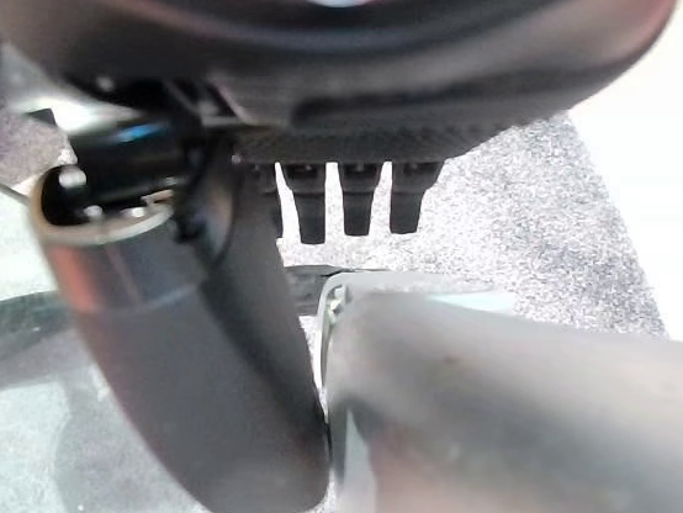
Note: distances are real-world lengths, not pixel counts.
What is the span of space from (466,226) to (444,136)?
17.51 inches

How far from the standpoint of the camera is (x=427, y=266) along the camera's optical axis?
0.480m

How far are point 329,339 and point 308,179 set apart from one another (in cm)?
5.3

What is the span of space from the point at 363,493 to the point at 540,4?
0.097 m

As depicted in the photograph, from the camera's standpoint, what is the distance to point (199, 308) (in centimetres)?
5.9

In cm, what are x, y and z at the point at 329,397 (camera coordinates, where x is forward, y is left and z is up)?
(11.1, 0.4, -4.3)

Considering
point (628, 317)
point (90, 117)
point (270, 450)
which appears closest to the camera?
point (90, 117)

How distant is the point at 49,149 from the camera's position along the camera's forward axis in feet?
1.596

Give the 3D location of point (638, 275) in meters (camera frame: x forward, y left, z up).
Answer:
(0.487, -0.372, -0.024)

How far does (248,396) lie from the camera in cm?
7.3

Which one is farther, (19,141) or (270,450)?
(19,141)

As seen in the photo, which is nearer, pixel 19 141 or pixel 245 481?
pixel 245 481

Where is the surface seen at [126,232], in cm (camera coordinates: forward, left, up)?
(5.0, 3.0, 0.3)

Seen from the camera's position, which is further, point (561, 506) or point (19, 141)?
point (19, 141)

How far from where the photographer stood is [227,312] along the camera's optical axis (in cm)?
6.3

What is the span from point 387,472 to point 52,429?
0.578m

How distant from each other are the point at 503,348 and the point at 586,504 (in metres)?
0.037

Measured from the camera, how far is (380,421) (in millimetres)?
91

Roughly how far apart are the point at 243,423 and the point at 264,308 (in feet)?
0.085

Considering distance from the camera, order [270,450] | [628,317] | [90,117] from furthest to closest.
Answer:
1. [628,317]
2. [270,450]
3. [90,117]

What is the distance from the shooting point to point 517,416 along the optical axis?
7.8cm

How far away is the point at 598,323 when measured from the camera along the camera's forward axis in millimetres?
478

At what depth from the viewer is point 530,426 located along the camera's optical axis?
0.075 metres
